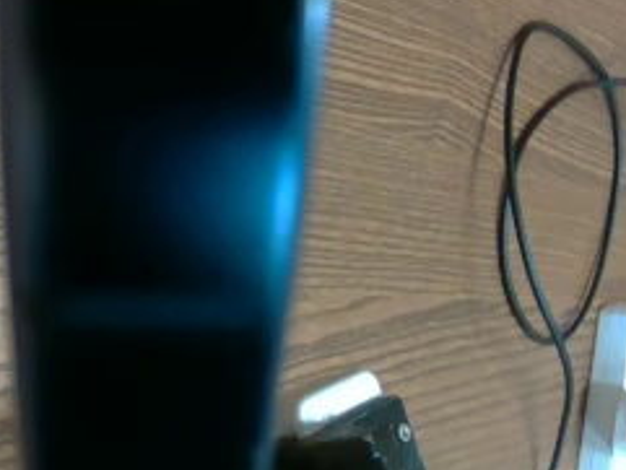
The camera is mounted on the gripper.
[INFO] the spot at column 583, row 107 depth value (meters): 0.592
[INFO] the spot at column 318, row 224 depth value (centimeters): 38.7
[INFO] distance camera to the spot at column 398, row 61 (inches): 16.8
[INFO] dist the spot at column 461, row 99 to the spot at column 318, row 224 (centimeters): 13.1
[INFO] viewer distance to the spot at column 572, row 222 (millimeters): 599
